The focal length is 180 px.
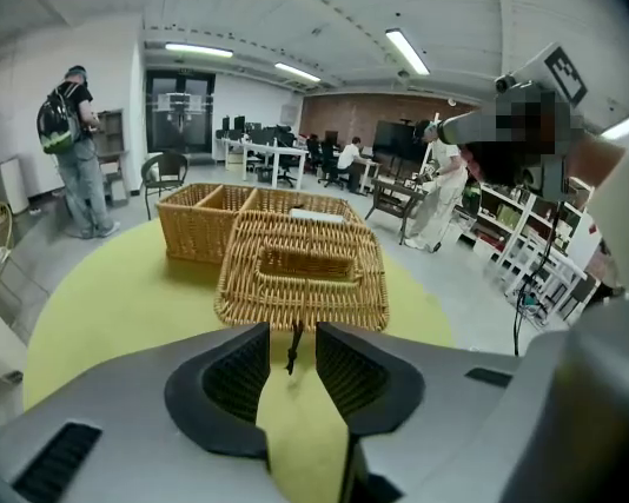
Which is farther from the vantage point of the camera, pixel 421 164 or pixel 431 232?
pixel 421 164

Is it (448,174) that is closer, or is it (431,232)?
(448,174)

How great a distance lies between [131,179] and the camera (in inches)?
63.46

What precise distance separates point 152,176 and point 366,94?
5167 millimetres

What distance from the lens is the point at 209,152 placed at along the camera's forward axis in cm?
405.4

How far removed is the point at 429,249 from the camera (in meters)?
2.122

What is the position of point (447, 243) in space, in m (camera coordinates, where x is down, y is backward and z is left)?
(-0.094, -2.530, -2.104)

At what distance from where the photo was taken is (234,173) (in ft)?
11.526

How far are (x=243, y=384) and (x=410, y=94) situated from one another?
4.917 meters

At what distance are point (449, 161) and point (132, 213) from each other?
3.551 m

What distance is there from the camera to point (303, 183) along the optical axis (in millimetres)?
3740

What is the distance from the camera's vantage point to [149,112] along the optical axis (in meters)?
2.398

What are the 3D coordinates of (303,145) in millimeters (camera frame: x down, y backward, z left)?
(-3111, -4663, 270)

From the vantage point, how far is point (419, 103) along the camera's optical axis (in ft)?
9.352

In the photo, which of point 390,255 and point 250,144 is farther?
point 250,144

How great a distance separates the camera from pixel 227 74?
3021mm

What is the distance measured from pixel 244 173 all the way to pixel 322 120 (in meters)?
3.190

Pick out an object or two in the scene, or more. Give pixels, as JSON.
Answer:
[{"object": "thin dark cord", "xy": [293, 348]}, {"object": "person", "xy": [74, 136]}]
